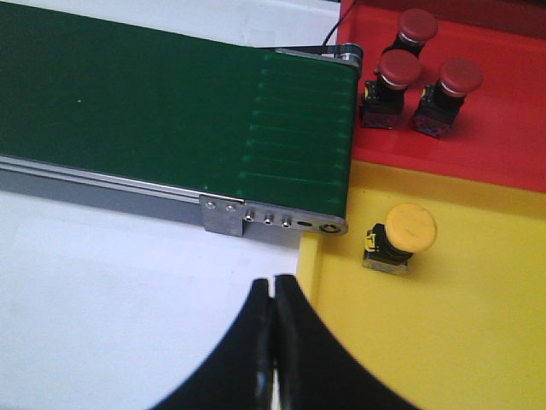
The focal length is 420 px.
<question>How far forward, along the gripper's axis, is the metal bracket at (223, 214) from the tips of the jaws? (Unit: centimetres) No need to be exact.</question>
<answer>roughly 21 centimetres</answer>
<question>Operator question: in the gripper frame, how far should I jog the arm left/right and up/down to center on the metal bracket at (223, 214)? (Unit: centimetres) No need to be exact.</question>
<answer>4 centimetres left and 6 centimetres down</answer>
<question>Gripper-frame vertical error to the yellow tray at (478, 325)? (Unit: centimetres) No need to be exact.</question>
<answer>15 centimetres down</answer>
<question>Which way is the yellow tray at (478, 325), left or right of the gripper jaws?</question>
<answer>right</answer>
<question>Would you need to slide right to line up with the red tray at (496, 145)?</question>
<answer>yes</answer>
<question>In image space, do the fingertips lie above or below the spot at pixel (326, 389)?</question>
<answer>above</answer>
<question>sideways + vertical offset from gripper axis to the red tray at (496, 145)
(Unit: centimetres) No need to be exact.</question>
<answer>23 centimetres right and 3 centimetres down</answer>
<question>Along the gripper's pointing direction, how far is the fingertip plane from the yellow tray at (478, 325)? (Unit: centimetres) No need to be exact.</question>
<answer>roughly 19 centimetres</answer>
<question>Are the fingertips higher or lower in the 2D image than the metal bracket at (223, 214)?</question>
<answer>lower</answer>
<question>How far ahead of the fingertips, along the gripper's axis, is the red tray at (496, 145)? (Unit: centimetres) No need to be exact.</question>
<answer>roughly 33 centimetres</answer>
